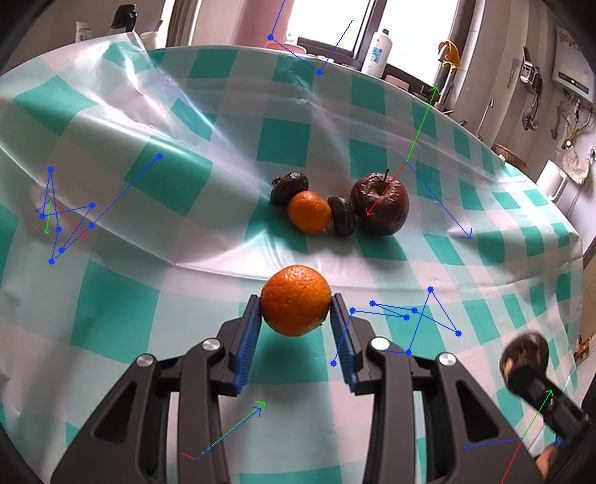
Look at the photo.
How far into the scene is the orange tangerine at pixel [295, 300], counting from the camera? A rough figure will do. About 107mm
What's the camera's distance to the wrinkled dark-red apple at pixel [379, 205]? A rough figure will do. About 214mm
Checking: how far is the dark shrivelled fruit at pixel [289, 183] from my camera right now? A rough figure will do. About 210mm
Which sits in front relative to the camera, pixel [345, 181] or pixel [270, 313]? Pixel [270, 313]
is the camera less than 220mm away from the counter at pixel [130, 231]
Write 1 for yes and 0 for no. 1
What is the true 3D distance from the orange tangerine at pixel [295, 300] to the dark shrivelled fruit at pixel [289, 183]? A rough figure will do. About 133mm
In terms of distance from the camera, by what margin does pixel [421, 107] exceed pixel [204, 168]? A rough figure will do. About 135mm
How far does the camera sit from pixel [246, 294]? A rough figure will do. About 156mm
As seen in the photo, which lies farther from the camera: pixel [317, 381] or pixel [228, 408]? Pixel [317, 381]
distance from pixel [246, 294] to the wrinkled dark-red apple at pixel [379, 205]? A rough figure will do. About 149mm
